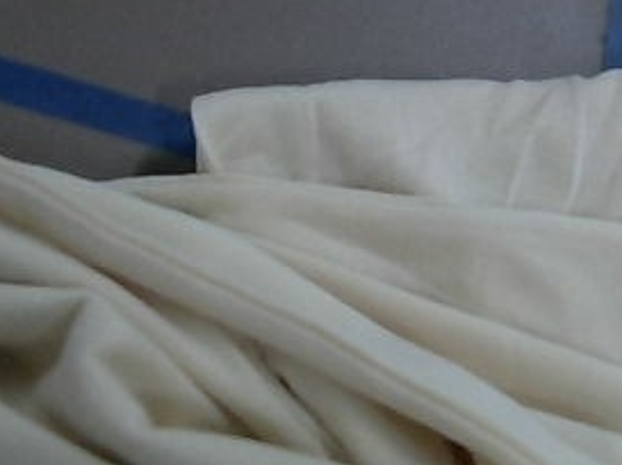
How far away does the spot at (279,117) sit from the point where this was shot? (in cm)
about 23.7 cm

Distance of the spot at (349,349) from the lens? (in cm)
about 19.5 cm

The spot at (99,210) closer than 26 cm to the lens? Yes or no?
yes

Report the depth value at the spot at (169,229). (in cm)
about 19.6 cm

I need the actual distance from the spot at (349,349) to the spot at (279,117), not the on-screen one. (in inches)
about 2.6 in

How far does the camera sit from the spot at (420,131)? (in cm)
about 24.3 cm

